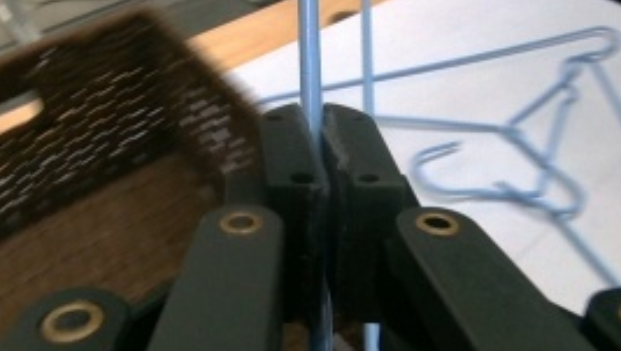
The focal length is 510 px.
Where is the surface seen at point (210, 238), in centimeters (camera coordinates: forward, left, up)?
(7.5, 1.5, -0.9)

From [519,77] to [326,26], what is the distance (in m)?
0.213

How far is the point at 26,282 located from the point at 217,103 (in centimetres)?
17.0

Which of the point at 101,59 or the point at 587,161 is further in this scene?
the point at 587,161

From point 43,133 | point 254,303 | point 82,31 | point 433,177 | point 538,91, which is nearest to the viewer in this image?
point 254,303

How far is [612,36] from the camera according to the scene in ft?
1.848

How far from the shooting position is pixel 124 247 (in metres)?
0.337

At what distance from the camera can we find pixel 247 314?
61mm

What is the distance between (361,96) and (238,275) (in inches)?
16.18

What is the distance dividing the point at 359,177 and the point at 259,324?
37 mm

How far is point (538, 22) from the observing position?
0.577 meters

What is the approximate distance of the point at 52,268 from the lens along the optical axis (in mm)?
321

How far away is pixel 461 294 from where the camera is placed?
65 mm

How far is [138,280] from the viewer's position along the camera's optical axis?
0.320 meters

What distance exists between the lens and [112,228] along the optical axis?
1.134 feet

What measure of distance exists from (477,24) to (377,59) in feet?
0.454

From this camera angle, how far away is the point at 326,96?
1.531 ft

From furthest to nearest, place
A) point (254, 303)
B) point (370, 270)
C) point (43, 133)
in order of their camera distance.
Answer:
point (43, 133) > point (370, 270) > point (254, 303)

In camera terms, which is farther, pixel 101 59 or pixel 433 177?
pixel 433 177

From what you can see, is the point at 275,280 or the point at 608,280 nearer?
the point at 275,280

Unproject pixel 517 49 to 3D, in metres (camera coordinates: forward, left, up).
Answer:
(0.537, -0.211, 0.129)

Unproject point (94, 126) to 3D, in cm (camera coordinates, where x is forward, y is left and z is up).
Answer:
(35.7, 15.7, 3.5)

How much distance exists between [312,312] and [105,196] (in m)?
0.311
